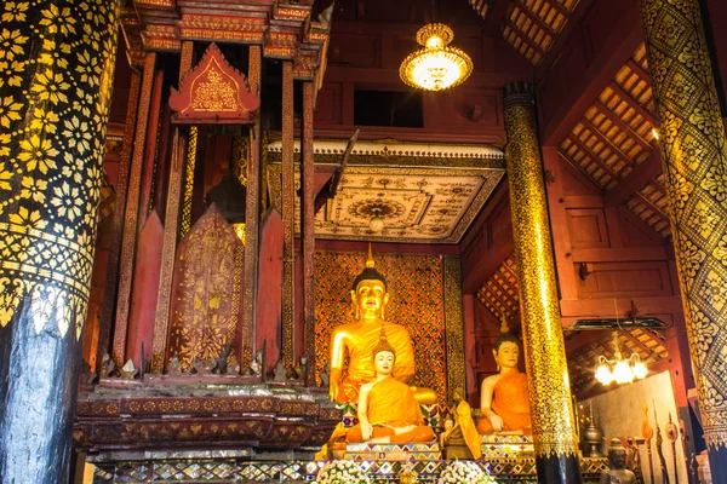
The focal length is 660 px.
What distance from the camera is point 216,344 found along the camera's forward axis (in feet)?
9.17

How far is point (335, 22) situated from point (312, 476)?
502cm

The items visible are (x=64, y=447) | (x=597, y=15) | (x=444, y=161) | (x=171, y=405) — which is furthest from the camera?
(x=444, y=161)

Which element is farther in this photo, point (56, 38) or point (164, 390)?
point (164, 390)

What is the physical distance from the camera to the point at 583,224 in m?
7.34

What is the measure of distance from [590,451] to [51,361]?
6437 mm

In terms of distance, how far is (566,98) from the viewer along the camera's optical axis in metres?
6.61

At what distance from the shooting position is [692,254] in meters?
3.81

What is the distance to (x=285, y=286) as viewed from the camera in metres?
2.96

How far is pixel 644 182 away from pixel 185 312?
18.6 feet

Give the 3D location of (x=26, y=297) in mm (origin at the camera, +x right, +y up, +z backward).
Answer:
(-784, -128, -1530)

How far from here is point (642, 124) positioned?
269 inches

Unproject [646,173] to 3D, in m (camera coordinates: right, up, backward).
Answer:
(2.99, 0.72, -6.96)

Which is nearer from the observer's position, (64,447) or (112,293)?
(64,447)

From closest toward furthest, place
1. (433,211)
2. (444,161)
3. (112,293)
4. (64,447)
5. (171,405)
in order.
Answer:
(64,447), (171,405), (112,293), (444,161), (433,211)

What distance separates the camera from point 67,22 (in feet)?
5.92

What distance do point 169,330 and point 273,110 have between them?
1600 millimetres

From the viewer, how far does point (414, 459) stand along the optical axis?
6.00 metres

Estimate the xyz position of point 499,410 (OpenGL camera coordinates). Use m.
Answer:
(1.70, -2.11, -8.23)

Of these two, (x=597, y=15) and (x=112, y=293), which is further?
(x=597, y=15)

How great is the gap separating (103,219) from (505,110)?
4.81m

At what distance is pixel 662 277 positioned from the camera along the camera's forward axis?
23.8 feet

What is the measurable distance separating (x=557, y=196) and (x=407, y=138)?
1749 millimetres
